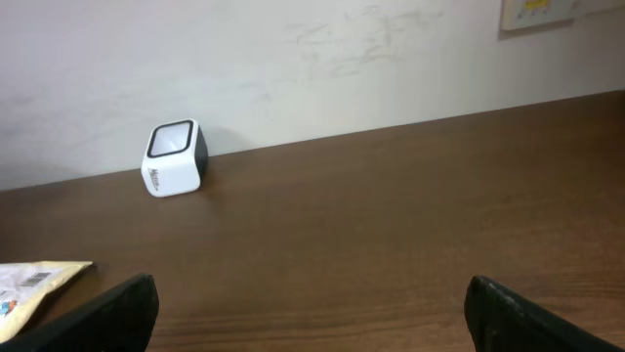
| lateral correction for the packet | left |
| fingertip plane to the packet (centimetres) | 19.0 |
